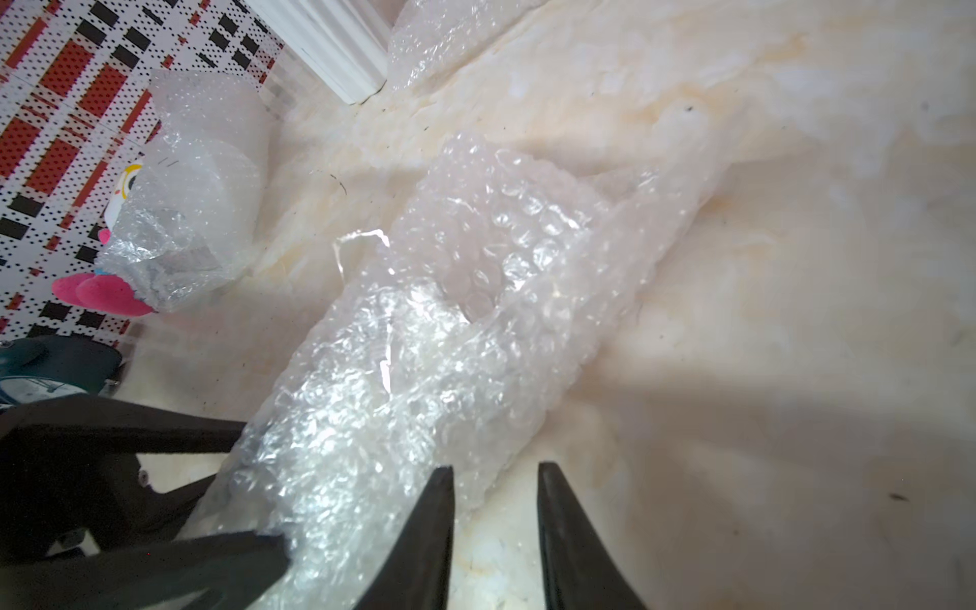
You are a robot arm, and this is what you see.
The off-center distance of the bubble wrap roll @ <442, 30> from the gripper centerline is 4 centimetres to the left.
Along where the gripper points, the separation between its tips and the bubble wrap roll @ <442, 30> is 24 centimetres.
To line up on the bubble wrap roll @ <442, 30>, the camera view shows the gripper should go up.
